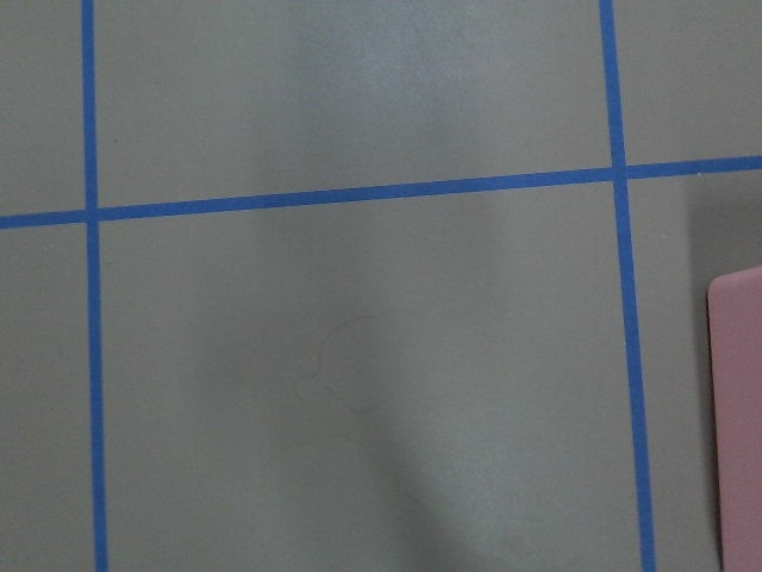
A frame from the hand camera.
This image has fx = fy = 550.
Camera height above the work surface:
16.2 in
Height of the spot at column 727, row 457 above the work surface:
0.8 in
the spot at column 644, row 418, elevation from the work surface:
0.0 in
